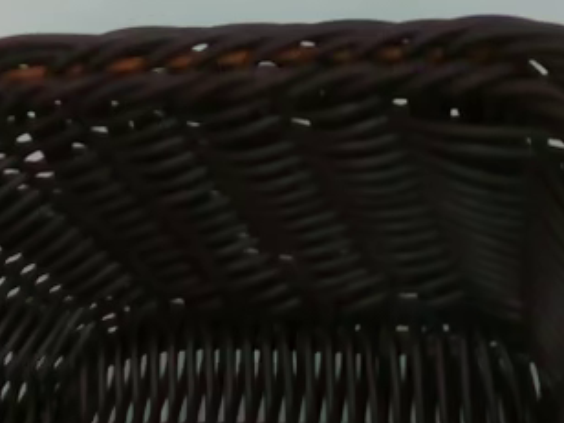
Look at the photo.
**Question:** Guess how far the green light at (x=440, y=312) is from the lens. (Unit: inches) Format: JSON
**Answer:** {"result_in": null}

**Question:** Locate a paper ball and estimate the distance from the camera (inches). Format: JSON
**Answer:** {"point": null, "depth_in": null}

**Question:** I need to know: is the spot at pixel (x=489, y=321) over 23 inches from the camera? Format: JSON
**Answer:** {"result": false}

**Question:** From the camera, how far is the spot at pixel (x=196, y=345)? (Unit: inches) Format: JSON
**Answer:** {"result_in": 13.6}

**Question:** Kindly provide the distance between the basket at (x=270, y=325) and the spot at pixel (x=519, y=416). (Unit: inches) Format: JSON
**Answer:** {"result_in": 3.1}

